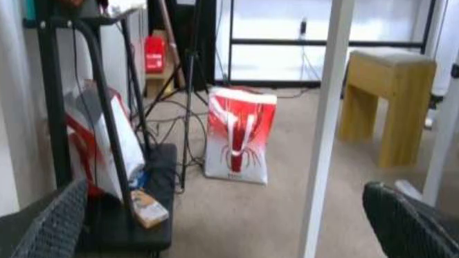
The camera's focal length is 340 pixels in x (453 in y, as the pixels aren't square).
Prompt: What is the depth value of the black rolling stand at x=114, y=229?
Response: 109.7 centimetres

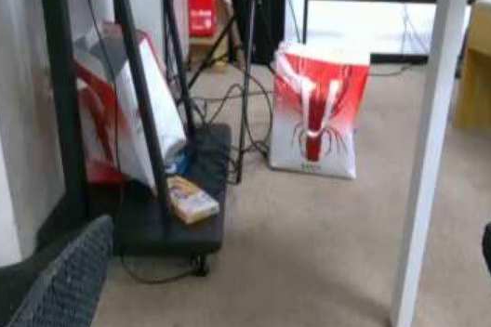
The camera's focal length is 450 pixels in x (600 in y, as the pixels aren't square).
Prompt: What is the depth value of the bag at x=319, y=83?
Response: 140.7 centimetres

